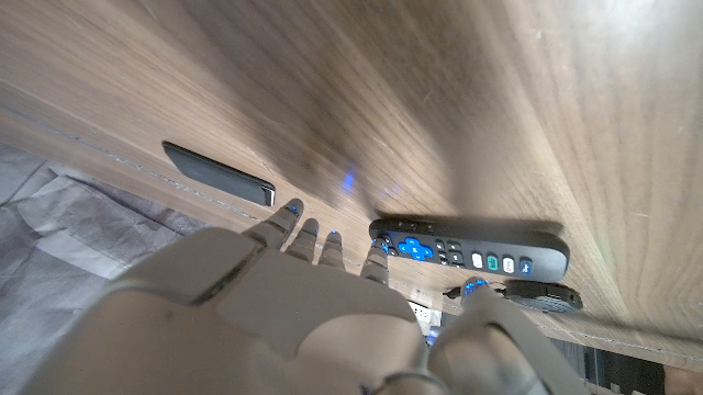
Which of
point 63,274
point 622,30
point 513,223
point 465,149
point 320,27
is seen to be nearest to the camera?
point 622,30

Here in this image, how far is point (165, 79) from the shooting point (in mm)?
128

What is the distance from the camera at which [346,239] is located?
329 millimetres

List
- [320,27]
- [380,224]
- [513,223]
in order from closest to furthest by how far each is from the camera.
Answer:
[320,27], [513,223], [380,224]

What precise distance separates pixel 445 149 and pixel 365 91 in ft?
0.152

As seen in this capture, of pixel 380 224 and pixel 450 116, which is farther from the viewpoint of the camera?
pixel 380 224

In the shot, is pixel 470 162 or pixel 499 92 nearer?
pixel 499 92

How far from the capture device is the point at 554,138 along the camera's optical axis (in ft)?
0.310

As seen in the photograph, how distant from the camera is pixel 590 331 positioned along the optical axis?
441 mm

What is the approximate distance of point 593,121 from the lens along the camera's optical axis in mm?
84

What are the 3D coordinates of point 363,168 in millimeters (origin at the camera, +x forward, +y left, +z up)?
(152, -5, 22)

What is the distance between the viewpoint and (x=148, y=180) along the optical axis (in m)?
0.344

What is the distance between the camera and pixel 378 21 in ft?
0.245

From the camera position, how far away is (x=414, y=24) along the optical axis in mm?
73

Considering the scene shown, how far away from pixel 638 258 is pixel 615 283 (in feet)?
0.216

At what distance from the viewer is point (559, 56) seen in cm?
7.0

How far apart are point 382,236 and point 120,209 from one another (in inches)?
21.41

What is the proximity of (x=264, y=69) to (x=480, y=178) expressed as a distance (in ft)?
0.375

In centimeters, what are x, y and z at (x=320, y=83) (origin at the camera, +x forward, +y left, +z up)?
(10.2, 1.5, 4.7)

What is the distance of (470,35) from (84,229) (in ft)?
2.078

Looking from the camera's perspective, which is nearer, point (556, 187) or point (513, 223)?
point (556, 187)

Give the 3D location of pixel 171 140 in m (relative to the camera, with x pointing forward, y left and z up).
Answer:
(0.198, 0.148, 0.049)
